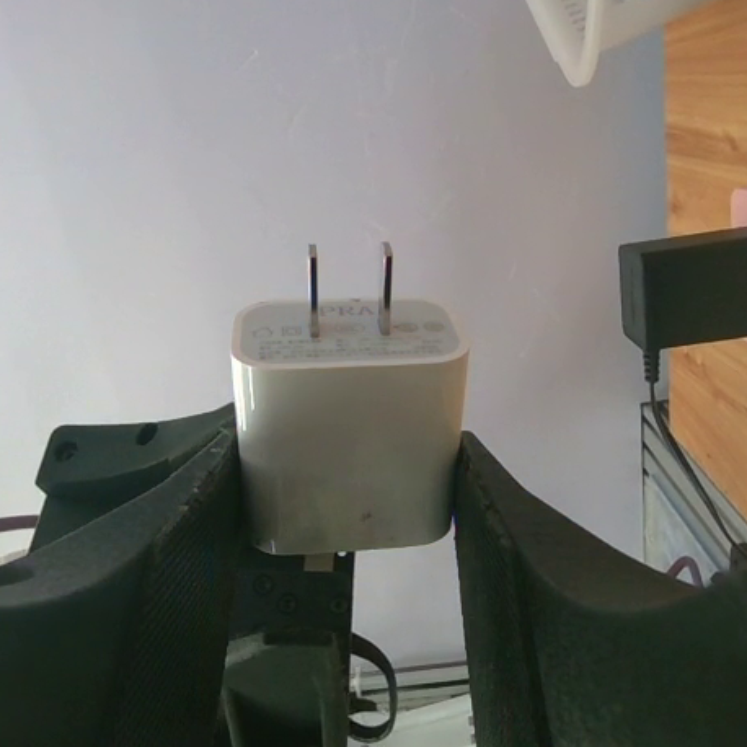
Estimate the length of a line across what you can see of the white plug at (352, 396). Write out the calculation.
Real size ≈ 4.7 cm
Endpoints: (346, 300), (364, 549)
Size in the image = √((364 − 346)² + (549 − 300)²) = 250 px
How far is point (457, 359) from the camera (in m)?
0.119
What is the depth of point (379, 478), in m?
0.126
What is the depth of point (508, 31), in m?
0.577
